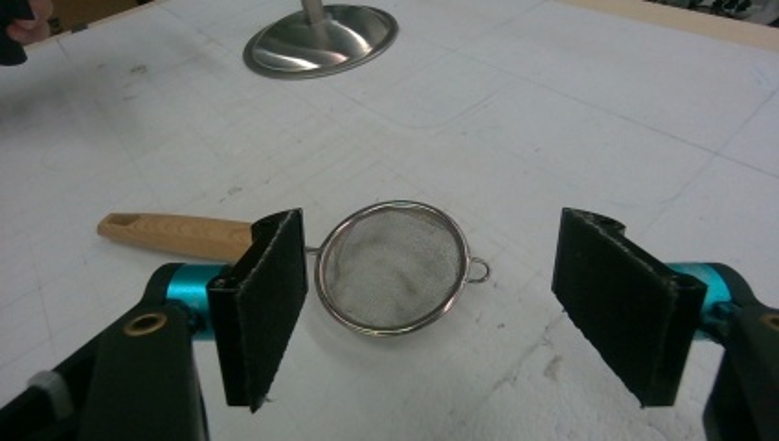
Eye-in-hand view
If arms enter from the left and right edges of the photo and the nearer arm always does the grasp, should the left arm take the wooden handle? yes
To move the wooden handle farther from the middle of the picture, which way would it have to go, right or left? left
